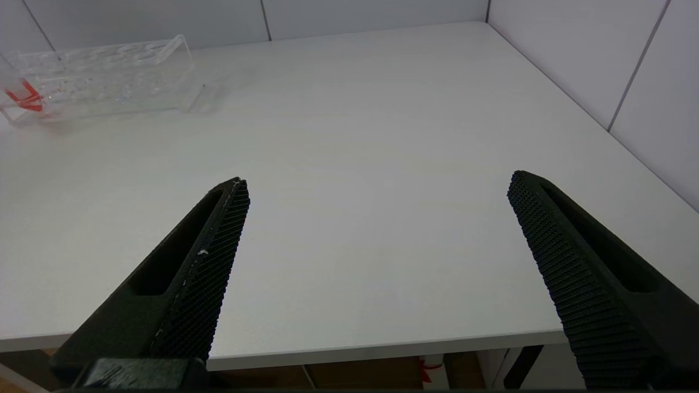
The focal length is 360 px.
At what distance from the camera does the spot at column 451, row 367 appear?
a: 89.1 cm
b: 157.1 cm
a
Which one's further back, the spot at column 268, row 209 or the spot at column 385, row 49?
a: the spot at column 268, row 209
b: the spot at column 385, row 49
b
Need depth of the spot at column 360, row 165 from the camera.
a: 38.5 cm
b: 21.2 cm
a
For the spot at column 569, row 26 and the spot at column 257, row 200, which is farther from the camera?
a: the spot at column 257, row 200
b: the spot at column 569, row 26
b
Need depth of the spot at column 344, row 271 from the camera.
a: 156.4 cm
b: 89.0 cm
c: 28.8 cm
d: 50.7 cm
c
How far apart are the spot at column 268, row 209 and the spot at column 344, row 271 in real space, point to point?
a: 6.2 cm
b: 10.6 cm
c: 3.6 cm
b
Determine the distance from the spot at column 257, row 200 to the spot at column 451, row 367.
a: 163.0 cm
b: 76.4 cm
b
